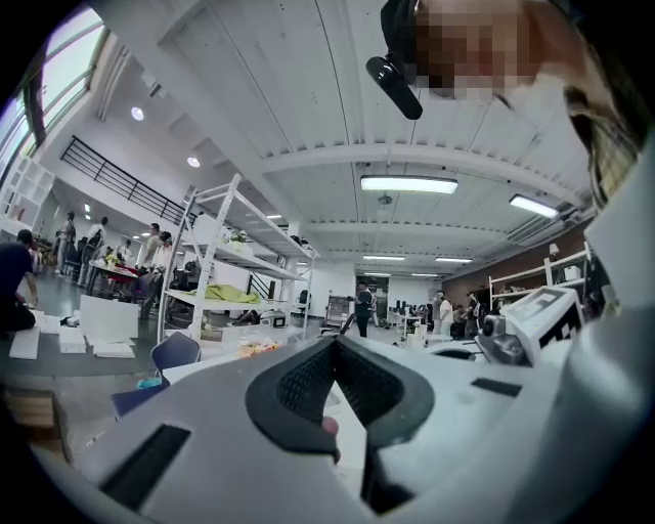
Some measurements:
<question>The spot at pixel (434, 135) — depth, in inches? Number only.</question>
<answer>49.0</answer>
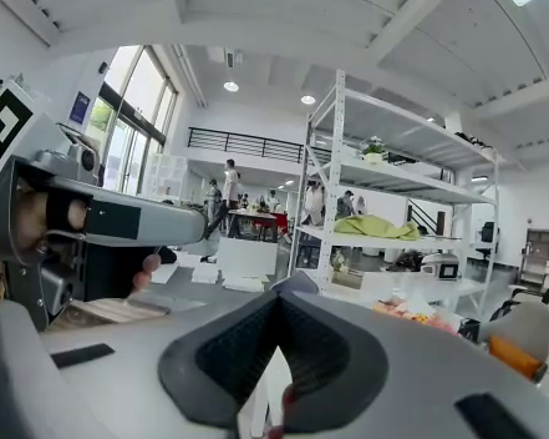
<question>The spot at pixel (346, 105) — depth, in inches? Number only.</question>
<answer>41.8</answer>
